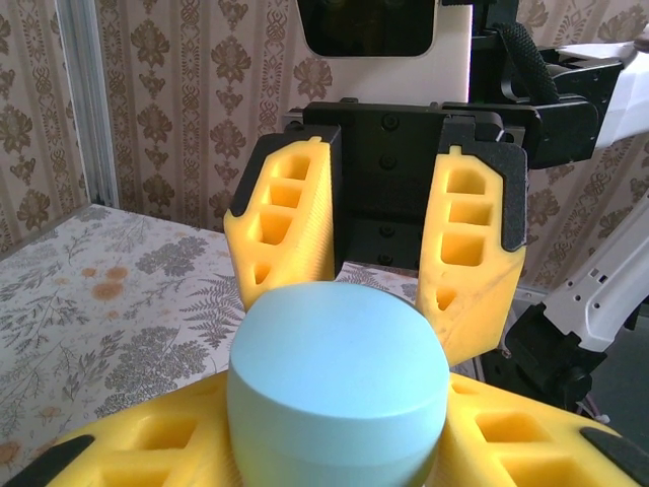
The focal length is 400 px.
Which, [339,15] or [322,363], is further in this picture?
[339,15]

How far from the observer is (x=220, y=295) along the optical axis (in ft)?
1.945

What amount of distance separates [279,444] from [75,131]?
835 millimetres

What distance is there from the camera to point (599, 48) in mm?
246

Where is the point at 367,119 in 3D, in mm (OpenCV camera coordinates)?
(14, -45, 142)

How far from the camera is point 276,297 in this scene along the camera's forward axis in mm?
85

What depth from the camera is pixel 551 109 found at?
20.0 centimetres

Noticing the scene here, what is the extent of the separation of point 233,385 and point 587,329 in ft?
1.391

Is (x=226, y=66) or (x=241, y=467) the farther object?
(x=226, y=66)

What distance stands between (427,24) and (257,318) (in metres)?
0.099

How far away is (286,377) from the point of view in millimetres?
61

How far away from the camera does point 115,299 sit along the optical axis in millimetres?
548

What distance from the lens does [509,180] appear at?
11.0 centimetres

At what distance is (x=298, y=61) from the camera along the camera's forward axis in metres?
0.630

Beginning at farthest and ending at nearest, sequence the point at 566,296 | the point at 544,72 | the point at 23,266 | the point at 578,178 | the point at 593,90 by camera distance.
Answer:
1. the point at 578,178
2. the point at 23,266
3. the point at 566,296
4. the point at 593,90
5. the point at 544,72

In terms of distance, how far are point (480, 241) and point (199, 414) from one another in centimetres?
7.6

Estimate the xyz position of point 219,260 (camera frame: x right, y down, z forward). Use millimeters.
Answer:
(-183, 27, 668)

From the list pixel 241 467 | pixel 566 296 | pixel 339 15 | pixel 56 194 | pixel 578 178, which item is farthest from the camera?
pixel 56 194

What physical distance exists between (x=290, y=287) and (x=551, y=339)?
41.3 centimetres

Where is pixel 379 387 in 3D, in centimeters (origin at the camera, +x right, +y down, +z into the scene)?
(0.8, 2.2, 6.1)

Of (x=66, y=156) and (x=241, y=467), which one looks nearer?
(x=241, y=467)

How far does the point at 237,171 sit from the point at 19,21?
1.232 ft

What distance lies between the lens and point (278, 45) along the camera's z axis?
24.53 inches
